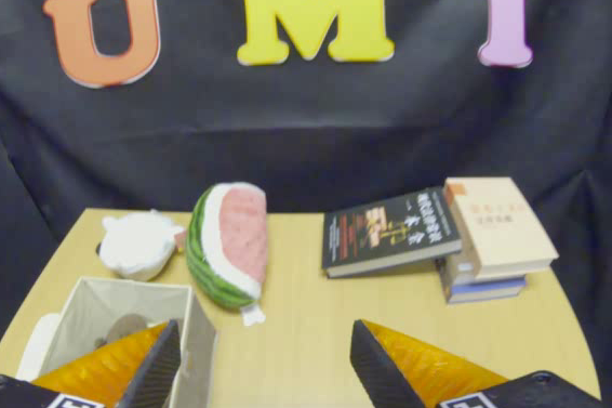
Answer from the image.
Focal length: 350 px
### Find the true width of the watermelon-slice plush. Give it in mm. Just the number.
149

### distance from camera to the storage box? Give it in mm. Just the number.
489

